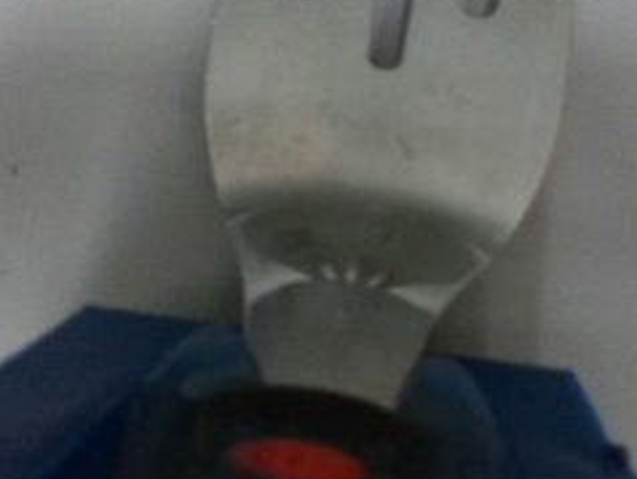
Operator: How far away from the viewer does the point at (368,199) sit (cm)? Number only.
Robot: 9.0
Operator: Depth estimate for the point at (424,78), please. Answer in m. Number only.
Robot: 0.094
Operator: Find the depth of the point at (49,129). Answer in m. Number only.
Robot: 0.100
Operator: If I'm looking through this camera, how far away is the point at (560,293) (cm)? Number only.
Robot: 9.3
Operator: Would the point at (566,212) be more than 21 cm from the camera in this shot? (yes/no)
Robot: no
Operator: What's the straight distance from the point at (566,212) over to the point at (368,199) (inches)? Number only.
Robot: 0.9
